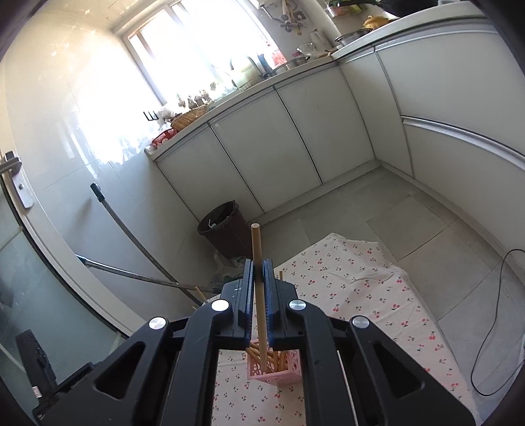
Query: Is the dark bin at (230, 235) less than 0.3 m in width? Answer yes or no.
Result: Yes
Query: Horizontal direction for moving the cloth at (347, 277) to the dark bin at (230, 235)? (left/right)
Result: Left
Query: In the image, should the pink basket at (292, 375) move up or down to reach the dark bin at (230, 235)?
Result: Up
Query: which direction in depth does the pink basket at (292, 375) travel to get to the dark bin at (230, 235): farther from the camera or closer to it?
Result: Farther
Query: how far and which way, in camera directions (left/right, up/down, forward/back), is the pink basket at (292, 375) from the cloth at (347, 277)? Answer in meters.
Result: Left 0.147 m; down 0.111 m; back 0.170 m
